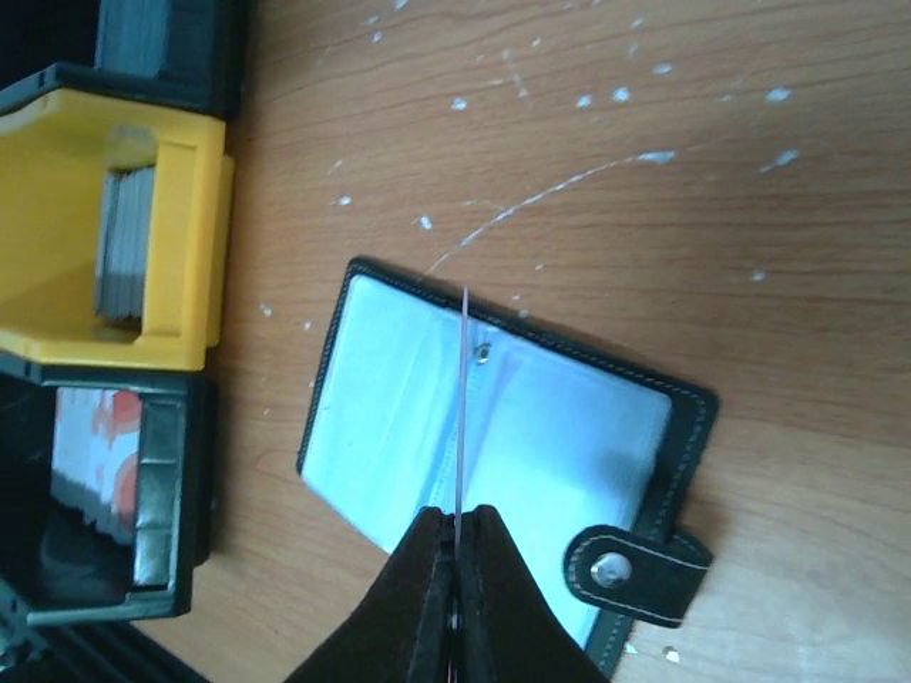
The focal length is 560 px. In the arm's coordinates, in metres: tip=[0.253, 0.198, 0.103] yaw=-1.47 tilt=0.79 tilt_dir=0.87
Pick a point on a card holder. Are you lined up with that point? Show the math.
Card holder: at (587, 441)
Where the gripper would land if it went straight down: (634, 458)
Gap right in the image ≈ -0.015 m
Gap up in the image ≈ 0.004 m
Image right, in the arm's axes = (cos(yaw), sin(yaw)) = (cos(-1.47), sin(-1.47)) = (0.101, -0.995)
Image up, in the arm's axes = (-sin(yaw), cos(yaw)) = (0.995, 0.101)
Move = gap right · image right + gap up · image up = -0.015 · (0.101, -0.995) + 0.004 · (0.995, 0.101) = (0.002, 0.015) m
Goal = tip + move = (0.253, 0.198) + (0.002, 0.015) = (0.255, 0.213) m
Length of the move = √(0.002² + 0.015²) = 0.015 m
Lined up (within 0.02 m)? 0.015 < 0.02, so yes
